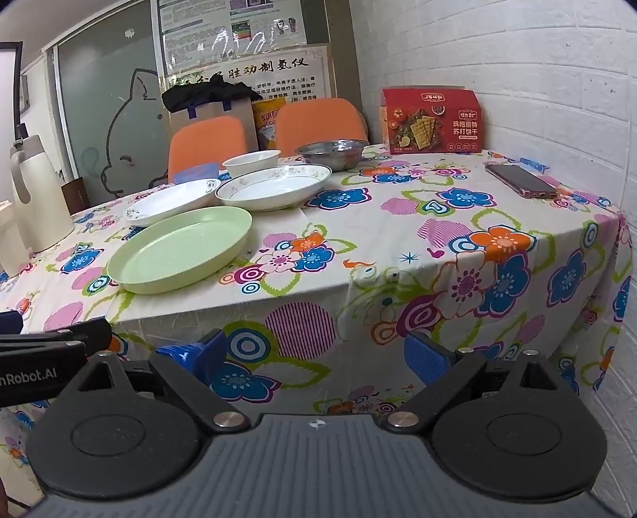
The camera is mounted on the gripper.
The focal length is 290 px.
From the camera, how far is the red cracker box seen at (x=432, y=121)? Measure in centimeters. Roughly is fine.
approximately 57 cm
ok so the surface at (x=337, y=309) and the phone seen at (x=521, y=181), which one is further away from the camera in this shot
the phone seen at (x=521, y=181)
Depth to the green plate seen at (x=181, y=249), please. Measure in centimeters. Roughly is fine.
approximately 33 cm
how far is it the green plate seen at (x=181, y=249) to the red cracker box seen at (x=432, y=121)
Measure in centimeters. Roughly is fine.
approximately 56 cm
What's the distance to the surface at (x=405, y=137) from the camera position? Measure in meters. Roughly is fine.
approximately 0.60 m
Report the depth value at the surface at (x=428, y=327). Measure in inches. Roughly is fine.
approximately 11 in
